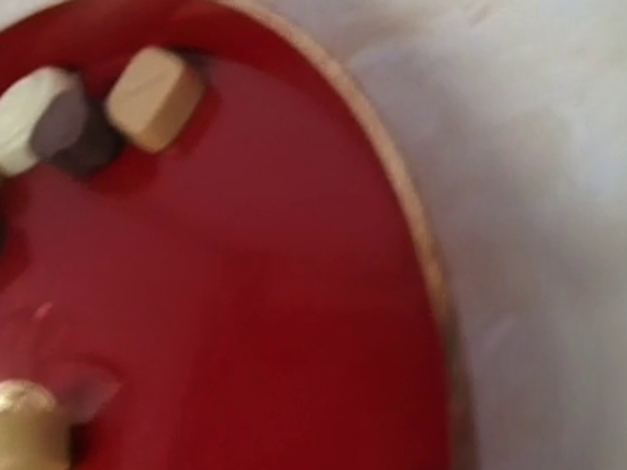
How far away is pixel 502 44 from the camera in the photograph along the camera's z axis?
198 mm

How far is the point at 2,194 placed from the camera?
0.28m

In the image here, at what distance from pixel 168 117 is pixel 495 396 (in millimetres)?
122

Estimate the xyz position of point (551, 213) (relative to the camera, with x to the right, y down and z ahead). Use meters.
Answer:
(0.048, -0.004, 0.176)

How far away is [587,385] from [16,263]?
179 mm

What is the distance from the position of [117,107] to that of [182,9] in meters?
0.03

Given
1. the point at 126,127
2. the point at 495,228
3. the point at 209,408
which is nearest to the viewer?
the point at 495,228

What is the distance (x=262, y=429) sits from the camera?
19.3cm

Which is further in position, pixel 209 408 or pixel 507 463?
pixel 209 408

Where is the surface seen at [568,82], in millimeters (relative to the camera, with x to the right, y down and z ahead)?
(54, -32, 185)

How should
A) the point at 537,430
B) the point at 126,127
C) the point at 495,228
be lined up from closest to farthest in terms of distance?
the point at 537,430
the point at 495,228
the point at 126,127

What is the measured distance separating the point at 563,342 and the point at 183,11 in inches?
5.41

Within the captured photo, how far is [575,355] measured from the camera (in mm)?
163

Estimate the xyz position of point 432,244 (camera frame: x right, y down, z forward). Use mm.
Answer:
(21, 2, 157)

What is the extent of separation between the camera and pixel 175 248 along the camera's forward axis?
9.02 inches

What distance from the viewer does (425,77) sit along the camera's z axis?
0.21 meters

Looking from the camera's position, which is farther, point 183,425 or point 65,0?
point 65,0

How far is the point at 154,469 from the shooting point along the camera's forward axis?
20.5cm

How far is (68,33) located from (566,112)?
160 millimetres

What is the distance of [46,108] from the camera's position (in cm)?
25.8

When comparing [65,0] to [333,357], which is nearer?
[333,357]

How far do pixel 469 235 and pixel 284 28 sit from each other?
0.06 metres

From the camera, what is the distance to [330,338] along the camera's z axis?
0.629ft
